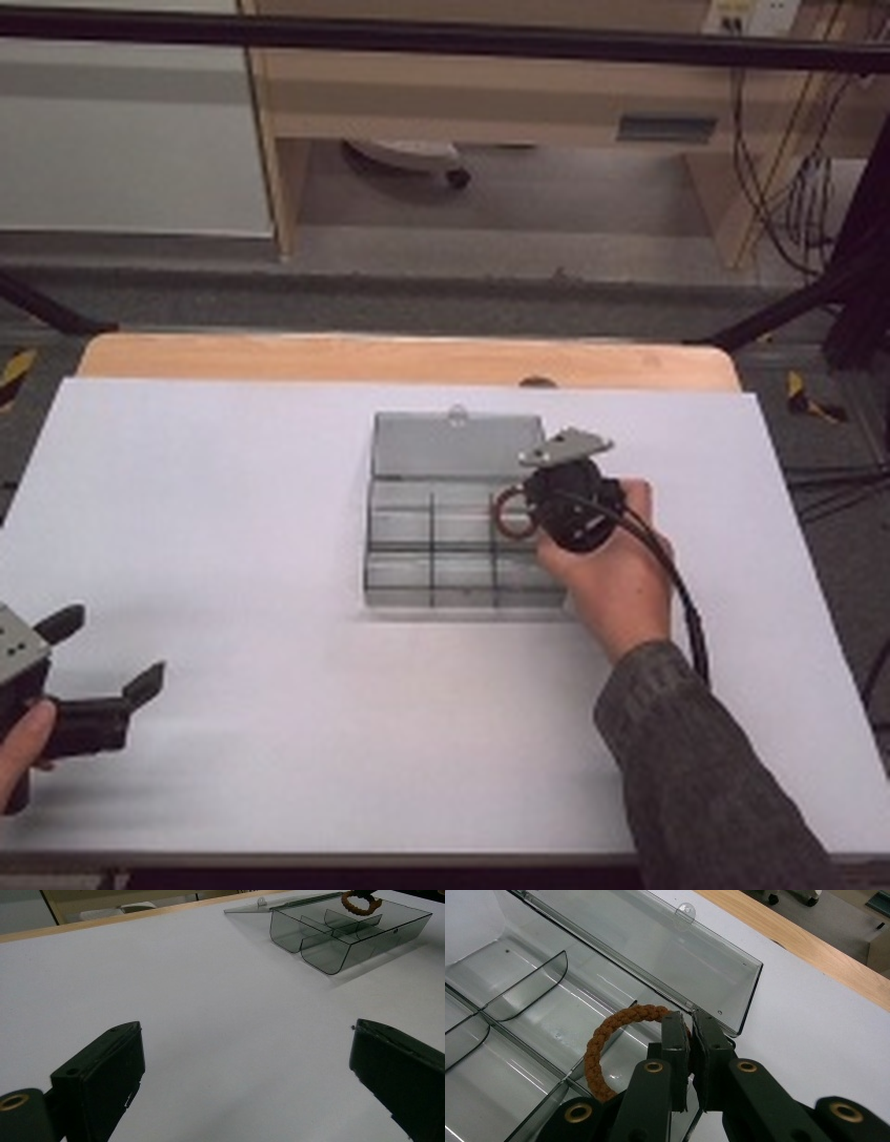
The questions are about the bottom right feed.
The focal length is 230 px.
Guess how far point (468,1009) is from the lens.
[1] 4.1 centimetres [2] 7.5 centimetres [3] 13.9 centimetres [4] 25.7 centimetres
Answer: 3
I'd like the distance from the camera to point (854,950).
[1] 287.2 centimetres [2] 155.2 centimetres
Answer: 2
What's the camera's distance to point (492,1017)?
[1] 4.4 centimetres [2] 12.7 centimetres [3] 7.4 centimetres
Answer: 2
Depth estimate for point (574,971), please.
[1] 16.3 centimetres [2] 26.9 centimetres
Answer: 1
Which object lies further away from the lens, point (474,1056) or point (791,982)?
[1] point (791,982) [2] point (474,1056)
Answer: 1
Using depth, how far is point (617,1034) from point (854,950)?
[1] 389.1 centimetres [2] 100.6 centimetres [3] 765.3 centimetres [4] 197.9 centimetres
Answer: 4
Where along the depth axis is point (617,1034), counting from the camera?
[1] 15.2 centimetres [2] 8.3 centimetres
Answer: 1
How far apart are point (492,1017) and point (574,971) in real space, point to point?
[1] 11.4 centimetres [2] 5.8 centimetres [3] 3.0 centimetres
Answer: 2
